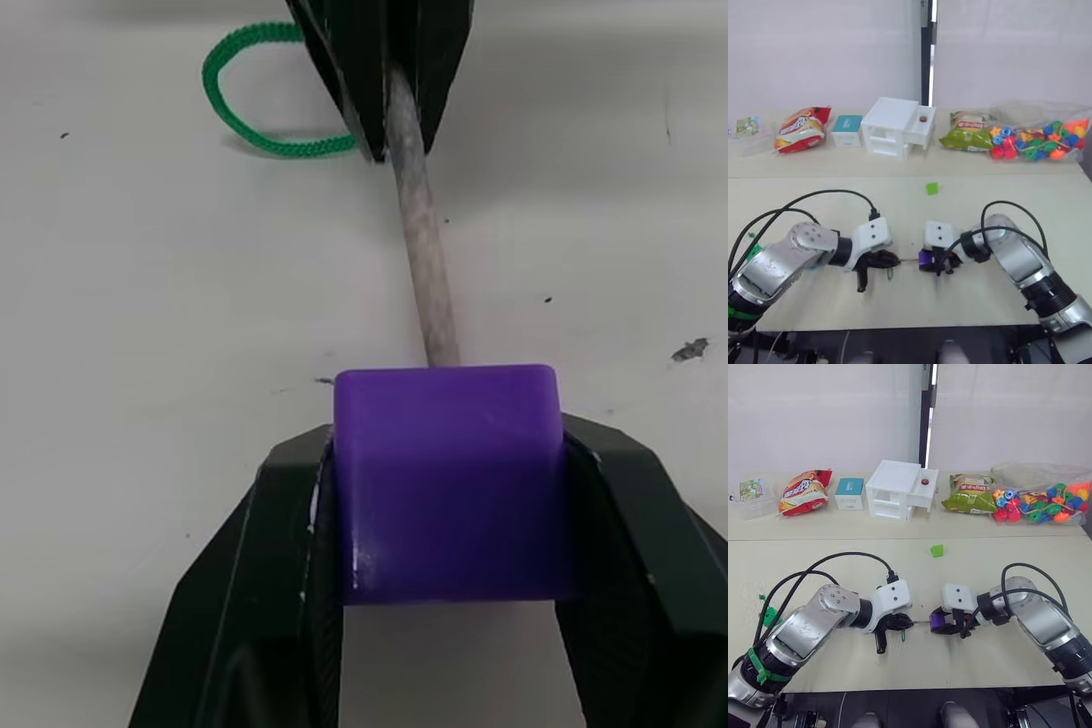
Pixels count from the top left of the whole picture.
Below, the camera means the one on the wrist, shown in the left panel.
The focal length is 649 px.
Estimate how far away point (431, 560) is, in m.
0.075
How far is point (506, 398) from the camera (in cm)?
8.2
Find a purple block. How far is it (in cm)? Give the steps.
Pixel: (449, 481)
Opposite edges: (448, 369), (457, 601)
Span in pixels = √((457 − 448)² + (601 − 369)²) = 232 px
Real span ≈ 2.9 cm
Depth = focal length × real span / span in pixels = 649 × 2.9 / 232 = 8.1 cm
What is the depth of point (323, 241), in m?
0.117
